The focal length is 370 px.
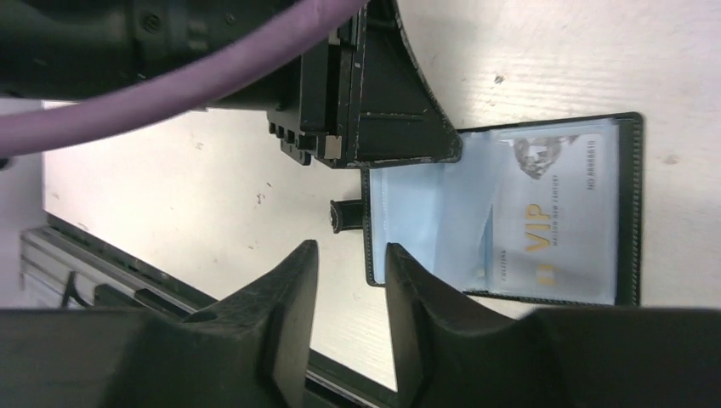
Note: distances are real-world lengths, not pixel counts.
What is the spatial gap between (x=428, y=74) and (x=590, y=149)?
10.1cm

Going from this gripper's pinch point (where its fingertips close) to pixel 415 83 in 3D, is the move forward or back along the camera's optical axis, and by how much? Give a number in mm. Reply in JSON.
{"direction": "forward", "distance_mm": 31}

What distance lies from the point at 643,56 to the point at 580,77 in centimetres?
2.8

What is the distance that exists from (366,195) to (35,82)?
7.00 inches

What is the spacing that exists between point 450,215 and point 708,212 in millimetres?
123

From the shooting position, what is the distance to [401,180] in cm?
23.8

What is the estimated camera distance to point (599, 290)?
0.646 ft

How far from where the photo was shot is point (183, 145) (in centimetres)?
34.4

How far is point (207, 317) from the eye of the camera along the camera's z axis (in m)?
0.071

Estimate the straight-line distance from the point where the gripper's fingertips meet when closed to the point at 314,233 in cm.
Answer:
14.0

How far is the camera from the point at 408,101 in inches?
7.14

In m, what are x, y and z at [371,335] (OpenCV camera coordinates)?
(0.011, 0.097, 0.271)

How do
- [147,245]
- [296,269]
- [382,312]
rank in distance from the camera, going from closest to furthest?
[296,269] → [382,312] → [147,245]

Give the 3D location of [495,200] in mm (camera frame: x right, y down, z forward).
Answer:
(79, -2, 211)

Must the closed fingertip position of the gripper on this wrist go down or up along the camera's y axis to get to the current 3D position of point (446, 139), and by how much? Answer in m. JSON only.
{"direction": "up", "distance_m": 0.053}

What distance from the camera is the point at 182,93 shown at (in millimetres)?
73

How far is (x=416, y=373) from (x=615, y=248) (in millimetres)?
166

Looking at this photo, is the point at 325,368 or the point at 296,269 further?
the point at 325,368

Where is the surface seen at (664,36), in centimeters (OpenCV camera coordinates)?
(14.8, -8.1, 17.6)

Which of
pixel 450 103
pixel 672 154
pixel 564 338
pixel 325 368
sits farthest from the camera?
pixel 325 368

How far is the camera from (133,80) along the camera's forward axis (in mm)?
130

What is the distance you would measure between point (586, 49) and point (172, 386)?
22.9cm

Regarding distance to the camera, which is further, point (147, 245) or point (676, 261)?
point (147, 245)

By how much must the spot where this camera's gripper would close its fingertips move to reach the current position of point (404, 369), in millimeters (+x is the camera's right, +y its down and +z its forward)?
(15, 25, -54)

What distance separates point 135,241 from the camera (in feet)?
1.302

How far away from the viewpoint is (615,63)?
0.186 meters
